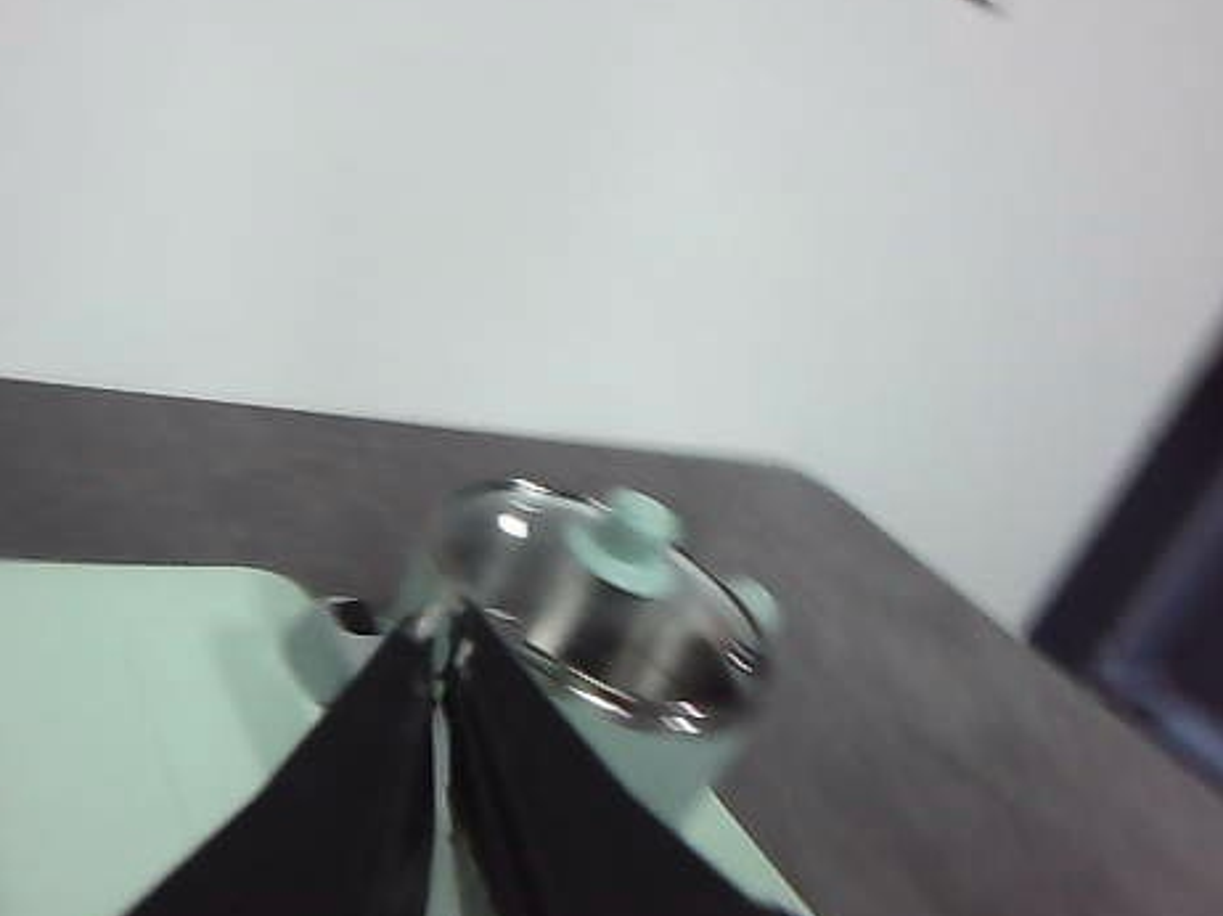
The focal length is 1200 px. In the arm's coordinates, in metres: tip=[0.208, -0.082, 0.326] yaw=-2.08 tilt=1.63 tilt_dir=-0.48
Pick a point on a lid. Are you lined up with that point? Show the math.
Lid: at (607, 578)
Where the gripper would land if it went straight down: below the picture
Offset right in the picture ≈ 0.115 m
Offset up in the picture ≈ 0.337 m
Picture right, in the arm's axes = (cos(yaw), sin(yaw)) = (cos(-2.08), sin(-2.08)) = (-0.487, -0.873)
Picture up, in the arm's axes = (-sin(yaw), cos(yaw)) = (0.873, -0.487)
Move = offset right × picture right + offset up × picture up = 0.115 × (-0.487, -0.873) + 0.337 × (0.873, -0.487) = (0.238, -0.265) m
Target = tip + move = (0.208, -0.082) + (0.238, -0.265) = (0.446, -0.347) m
Distance to move = √(0.238² + (-0.265)²) = 0.356 m
Lined up (within 0.02 m)? 0.356 ≥ 0.02, so no
